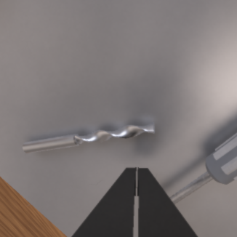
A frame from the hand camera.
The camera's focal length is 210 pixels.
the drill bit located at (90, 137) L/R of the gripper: Left
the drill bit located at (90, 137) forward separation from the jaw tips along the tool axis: 0.009m
